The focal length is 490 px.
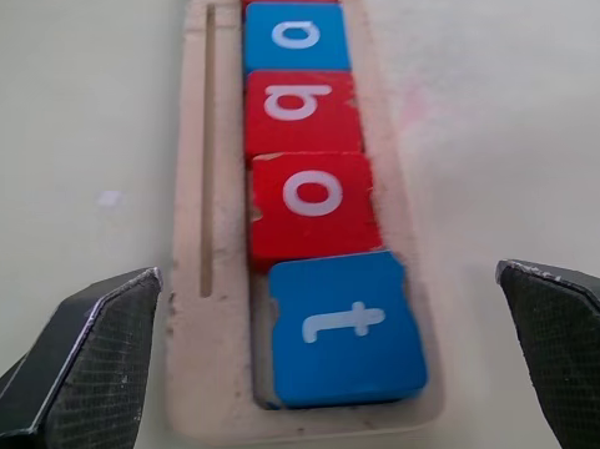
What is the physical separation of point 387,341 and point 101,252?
74mm

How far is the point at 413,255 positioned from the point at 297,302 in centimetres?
3.4

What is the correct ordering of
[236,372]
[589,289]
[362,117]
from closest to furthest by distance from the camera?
[589,289] < [236,372] < [362,117]

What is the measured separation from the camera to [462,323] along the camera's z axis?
0.11m

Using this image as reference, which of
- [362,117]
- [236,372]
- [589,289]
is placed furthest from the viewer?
[362,117]

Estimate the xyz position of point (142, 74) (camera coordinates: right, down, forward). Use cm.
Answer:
(-5.0, -4.7, 15.6)

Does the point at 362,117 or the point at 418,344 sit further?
the point at 362,117

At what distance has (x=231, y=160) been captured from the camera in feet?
0.44

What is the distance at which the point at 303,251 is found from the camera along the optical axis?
4.43 inches

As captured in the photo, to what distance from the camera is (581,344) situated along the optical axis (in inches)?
2.91

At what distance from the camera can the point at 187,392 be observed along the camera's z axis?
10.3cm

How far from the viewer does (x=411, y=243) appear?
12.2 cm

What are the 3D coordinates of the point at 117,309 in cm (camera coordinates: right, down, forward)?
(-2.9, 1.4, 7.7)

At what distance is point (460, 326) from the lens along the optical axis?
112mm

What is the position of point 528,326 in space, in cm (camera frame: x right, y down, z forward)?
(4.2, 1.9, 9.1)

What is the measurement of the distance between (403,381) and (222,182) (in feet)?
0.22

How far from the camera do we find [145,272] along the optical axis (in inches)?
3.62

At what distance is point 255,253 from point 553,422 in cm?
6.7

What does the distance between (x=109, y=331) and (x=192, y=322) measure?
0.04m

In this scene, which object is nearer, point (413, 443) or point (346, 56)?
point (413, 443)

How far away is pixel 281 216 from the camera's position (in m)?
0.12

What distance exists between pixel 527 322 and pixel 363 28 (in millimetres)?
115
